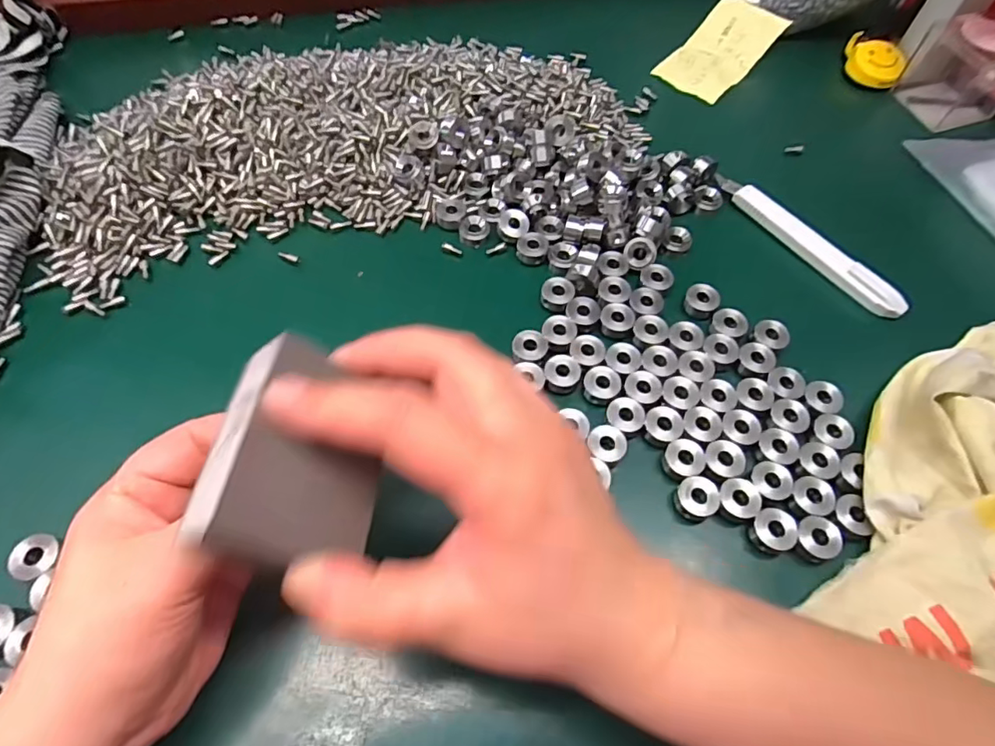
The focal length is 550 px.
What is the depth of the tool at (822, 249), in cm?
36.0
